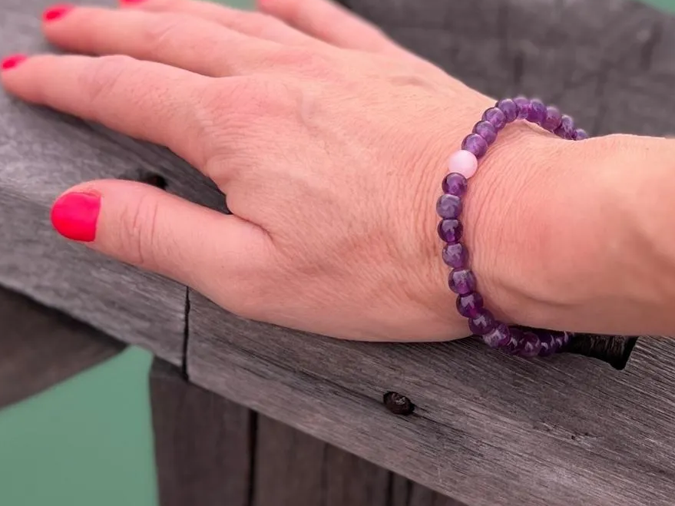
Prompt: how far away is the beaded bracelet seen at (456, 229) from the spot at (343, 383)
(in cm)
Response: The distance is about 6.1 cm.

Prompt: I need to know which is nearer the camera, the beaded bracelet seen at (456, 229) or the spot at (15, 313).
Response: The closer one is the beaded bracelet seen at (456, 229).

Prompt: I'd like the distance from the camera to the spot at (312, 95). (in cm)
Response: I'd estimate 42.9 cm.

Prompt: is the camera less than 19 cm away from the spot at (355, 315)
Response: no

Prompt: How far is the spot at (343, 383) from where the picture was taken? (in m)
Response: The depth is 0.407 m.

